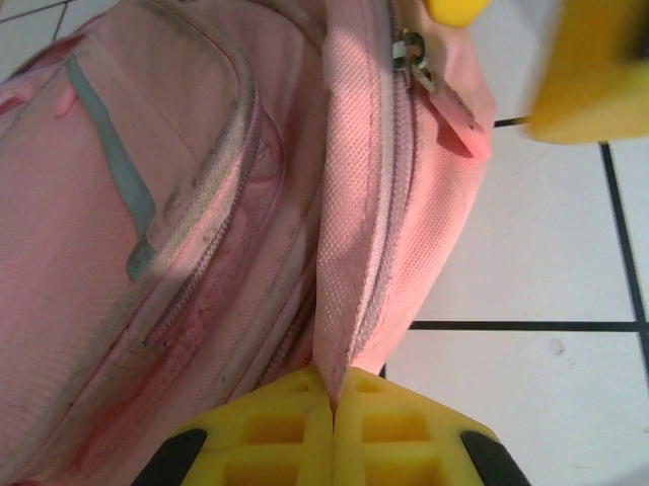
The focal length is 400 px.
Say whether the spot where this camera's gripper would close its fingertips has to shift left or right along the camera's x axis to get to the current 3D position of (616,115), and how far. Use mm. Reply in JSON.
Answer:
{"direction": "right", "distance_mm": 51}

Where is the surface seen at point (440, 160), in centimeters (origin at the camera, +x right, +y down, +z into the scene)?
(3.2, -2.3, 10.7)

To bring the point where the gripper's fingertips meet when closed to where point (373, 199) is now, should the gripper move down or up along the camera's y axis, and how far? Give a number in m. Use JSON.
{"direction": "up", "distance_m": 0.043}

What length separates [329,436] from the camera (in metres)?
0.064

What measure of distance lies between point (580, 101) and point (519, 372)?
122mm

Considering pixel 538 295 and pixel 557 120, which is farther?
pixel 538 295

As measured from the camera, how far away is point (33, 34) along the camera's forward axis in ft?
1.221

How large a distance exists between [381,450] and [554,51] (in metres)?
0.078

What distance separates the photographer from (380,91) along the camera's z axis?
86 mm

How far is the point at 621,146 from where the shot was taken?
6.93 inches

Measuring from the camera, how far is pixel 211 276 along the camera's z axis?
11.1 centimetres

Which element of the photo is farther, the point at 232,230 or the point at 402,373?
the point at 402,373

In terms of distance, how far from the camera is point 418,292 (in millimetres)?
107

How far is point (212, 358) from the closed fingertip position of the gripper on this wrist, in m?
0.035

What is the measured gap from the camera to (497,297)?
17.1 cm

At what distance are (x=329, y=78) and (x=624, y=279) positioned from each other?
0.486ft

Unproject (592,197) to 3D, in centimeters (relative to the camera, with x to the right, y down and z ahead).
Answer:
(11.7, -2.1, 17.2)

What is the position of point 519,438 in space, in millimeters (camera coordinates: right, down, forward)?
(75, 74, 151)

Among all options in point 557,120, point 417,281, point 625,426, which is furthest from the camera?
point 625,426

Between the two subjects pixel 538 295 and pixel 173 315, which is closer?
pixel 173 315

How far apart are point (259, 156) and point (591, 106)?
0.079 metres

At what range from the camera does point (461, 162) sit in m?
0.110

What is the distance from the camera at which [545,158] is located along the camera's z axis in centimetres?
18.5

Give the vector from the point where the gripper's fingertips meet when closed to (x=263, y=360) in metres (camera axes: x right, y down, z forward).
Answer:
(-0.017, -0.004, 0.010)

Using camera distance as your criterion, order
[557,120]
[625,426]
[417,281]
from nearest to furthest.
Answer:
[557,120] < [417,281] < [625,426]

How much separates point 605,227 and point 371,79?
13.8 cm
